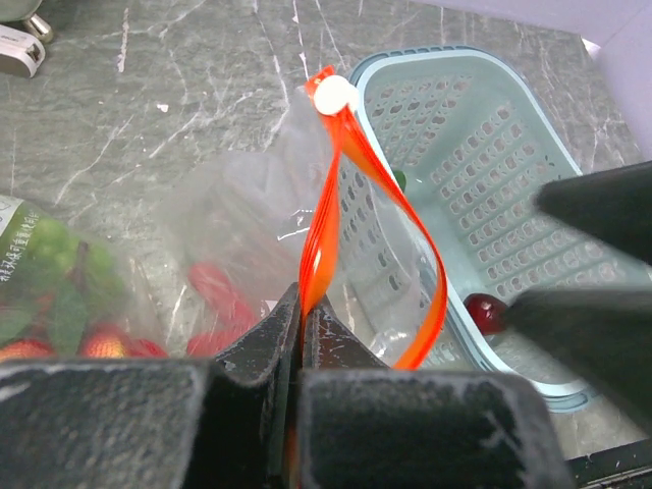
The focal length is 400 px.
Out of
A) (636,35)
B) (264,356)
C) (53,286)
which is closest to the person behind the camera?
(264,356)

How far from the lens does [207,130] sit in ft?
1.481

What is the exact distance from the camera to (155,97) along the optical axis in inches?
17.70

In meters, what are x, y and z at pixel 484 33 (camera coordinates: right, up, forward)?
(0.281, 0.378, 0.696)

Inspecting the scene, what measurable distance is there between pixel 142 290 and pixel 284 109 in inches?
10.87

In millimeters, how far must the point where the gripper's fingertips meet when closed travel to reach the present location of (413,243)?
179

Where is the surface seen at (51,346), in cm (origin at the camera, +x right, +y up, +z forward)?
(-17.1, -6.2, 24.7)

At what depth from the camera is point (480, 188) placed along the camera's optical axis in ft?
1.438

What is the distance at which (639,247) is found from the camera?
0.534 feet

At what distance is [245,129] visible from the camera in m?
0.467

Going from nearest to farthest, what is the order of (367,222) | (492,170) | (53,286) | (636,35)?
(53,286), (367,222), (492,170), (636,35)

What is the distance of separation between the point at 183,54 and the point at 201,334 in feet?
1.128

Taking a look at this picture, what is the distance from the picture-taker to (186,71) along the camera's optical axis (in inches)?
18.74

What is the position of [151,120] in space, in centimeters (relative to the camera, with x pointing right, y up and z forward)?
(-19.1, 13.9, 43.6)

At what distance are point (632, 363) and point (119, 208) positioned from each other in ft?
1.339

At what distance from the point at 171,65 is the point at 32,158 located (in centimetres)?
18.9

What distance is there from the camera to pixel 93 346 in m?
0.250

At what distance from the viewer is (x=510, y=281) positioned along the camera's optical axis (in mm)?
431

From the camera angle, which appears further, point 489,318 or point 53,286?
point 489,318

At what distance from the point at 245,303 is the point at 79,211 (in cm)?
17.9

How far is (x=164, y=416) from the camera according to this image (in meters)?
0.034

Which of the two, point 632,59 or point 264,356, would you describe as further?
point 632,59

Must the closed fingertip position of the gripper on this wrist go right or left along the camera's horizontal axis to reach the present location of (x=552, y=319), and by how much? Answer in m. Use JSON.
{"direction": "right", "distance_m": 0.056}

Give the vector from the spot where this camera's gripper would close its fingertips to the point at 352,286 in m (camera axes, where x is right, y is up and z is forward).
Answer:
(0.028, -0.023, 0.274)

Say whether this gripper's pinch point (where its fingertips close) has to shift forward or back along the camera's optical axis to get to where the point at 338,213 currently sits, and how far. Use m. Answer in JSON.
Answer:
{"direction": "back", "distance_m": 0.024}

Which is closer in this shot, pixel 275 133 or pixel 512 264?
pixel 512 264

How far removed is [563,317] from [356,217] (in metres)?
0.257
